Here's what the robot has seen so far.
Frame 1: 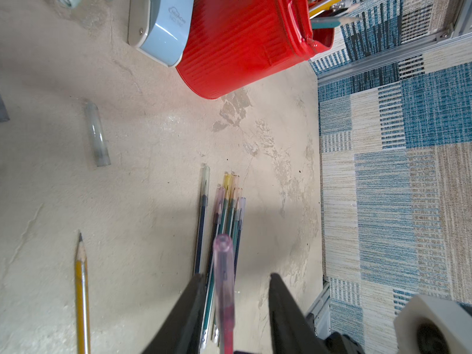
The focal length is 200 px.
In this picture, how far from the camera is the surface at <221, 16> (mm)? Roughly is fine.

177 mm

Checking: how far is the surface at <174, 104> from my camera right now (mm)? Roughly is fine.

219 mm

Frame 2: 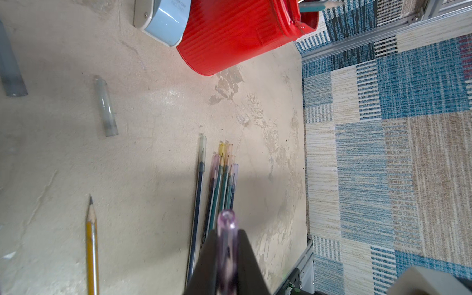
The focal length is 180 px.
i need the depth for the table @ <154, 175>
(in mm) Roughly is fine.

188 mm

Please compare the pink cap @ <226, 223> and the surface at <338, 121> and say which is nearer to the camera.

the pink cap @ <226, 223>

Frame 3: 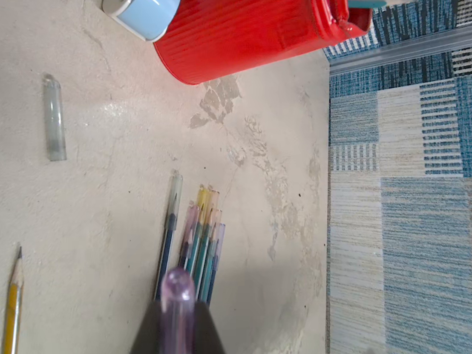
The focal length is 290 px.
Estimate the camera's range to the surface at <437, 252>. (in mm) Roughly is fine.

689 mm

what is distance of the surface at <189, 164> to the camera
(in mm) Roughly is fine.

278 mm

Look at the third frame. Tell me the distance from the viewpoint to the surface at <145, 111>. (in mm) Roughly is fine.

226 mm

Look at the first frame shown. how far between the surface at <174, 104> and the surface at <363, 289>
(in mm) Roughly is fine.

760 mm

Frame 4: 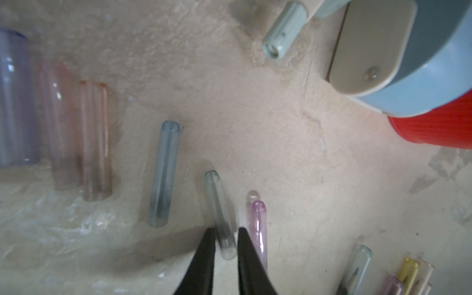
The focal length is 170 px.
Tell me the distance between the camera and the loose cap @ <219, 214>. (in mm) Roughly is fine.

89 mm

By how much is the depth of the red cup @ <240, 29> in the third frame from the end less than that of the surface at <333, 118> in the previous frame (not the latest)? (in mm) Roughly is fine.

650 mm

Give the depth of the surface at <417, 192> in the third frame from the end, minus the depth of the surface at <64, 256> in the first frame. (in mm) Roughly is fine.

418 mm

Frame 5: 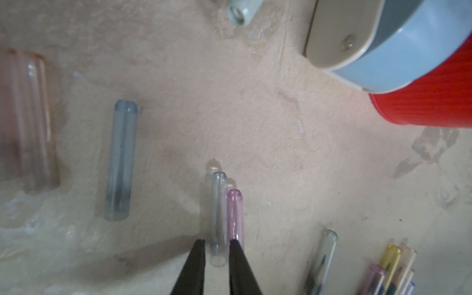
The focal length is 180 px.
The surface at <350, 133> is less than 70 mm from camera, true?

no

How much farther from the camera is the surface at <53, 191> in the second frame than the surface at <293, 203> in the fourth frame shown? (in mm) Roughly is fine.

21 mm

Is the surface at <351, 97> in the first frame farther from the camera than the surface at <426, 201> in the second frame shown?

yes

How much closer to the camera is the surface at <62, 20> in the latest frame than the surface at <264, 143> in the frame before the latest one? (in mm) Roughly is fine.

35 mm

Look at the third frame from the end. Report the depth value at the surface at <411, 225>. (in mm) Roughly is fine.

716 mm

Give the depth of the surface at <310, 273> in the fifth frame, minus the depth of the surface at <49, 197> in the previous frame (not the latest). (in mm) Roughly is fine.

66 mm

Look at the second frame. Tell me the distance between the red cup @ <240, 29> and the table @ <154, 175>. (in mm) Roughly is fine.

168 mm

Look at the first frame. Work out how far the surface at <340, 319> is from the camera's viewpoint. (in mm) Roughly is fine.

670 mm

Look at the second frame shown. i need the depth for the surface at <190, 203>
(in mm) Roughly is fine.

226 mm

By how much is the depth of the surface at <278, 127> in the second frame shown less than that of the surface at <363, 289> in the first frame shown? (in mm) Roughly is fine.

153 mm

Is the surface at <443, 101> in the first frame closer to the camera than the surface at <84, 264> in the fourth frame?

no

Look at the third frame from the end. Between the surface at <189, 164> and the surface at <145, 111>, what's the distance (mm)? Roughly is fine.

71 mm

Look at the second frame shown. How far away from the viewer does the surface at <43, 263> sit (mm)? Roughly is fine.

121 mm

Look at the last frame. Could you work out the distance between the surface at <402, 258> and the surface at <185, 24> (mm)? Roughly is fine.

249 mm

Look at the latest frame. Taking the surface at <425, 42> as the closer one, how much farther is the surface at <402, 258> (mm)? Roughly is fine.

107 mm

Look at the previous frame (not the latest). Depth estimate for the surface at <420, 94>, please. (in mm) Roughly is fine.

73 mm

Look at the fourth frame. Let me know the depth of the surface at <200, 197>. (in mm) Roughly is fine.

85 mm

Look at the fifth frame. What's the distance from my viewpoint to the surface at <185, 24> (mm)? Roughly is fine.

74 mm

